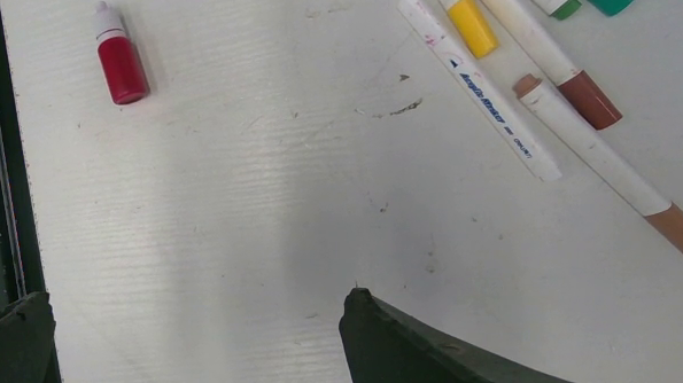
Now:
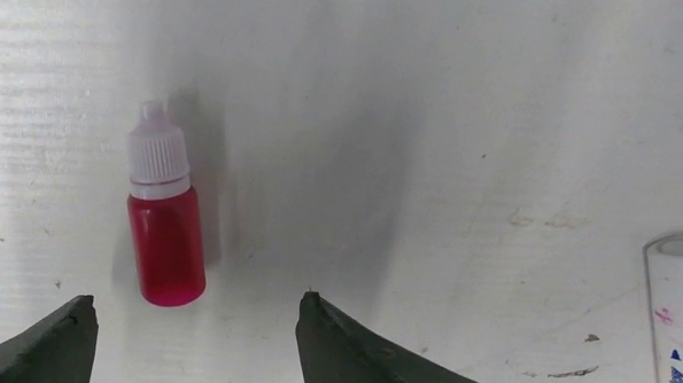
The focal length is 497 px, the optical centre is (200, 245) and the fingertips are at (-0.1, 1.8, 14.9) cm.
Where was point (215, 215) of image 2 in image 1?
[148, 61]
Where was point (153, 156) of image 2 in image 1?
[101, 22]
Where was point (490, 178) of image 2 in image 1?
out of view
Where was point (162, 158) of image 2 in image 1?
[105, 21]
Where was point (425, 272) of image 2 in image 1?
[272, 61]
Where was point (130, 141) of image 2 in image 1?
[93, 21]
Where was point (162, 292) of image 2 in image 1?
[123, 96]
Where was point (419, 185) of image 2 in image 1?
[246, 12]
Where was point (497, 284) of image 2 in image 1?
[320, 57]
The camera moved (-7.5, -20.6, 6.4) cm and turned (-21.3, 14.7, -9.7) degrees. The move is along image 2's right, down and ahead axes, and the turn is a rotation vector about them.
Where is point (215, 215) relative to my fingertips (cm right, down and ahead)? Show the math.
Same point in image 1: (148, 61)
Lens distortion: small
Corrected for the turn = (148, 61) rotated by (21.3, -14.7, 9.7) degrees = (41, -242)
Shift in y = -242 - 215 = -457 px
Pixels from centre = -242 - 245 = -487 px
Depth = (focal length · move down - pixels from centre · move ahead) / shift = (497 · (-20.6) - (-487) · 6.4) / (-457) = (-10238.2 - (-3116.8)) / (-457) = -7121.4 / (-457) = 15.6 cm
Right of the camera = (x - centre x) · depth / focal length = (215 - 200) · 15.6 / 497 = 0.5 cm
Down from the camera = (y - centre y) · depth / focal length = (215 - 245) · 15.6 / 497 = -0.9 cm
Offset = (right, down, depth) - fingertips = (0.5, -0.9, 15.6) - (-0.1, 1.8, 14.9) = (0.6, -2.7, 0.7) cm
Between the fingers? no
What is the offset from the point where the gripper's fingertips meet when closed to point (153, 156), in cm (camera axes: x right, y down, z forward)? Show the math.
Same point in image 1: (101, 22)
Lens distortion: small
Corrected for the turn = (101, 22) rotated by (21.3, -14.7, 9.7) degrees = (-23, -338)
Shift in y = -338 - 156 = -494 px
Pixels from centre = -338 - 245 = -583 px
Depth = (focal length · move down - pixels from centre · move ahead) / shift = (497 · (-20.6) - (-583) · 6.4) / (-494) = (-10238.2 - (-3731.2)) / (-494) = -6507 / (-494) = 13.2 cm
Right of the camera = (x - centre x) · depth / focal length = (153 - 200) · 13.2 / 497 = -1.2 cm
Down from the camera = (y - centre y) · depth / focal length = (156 - 245) · 13.2 / 497 = -2.4 cm
Offset = (right, down, depth) - fingertips = (-1.2, -2.4, 13.2) - (-0.1, 1.8, 14.9) = (-1.1, -4.2, -1.7) cm
Between the fingers? no
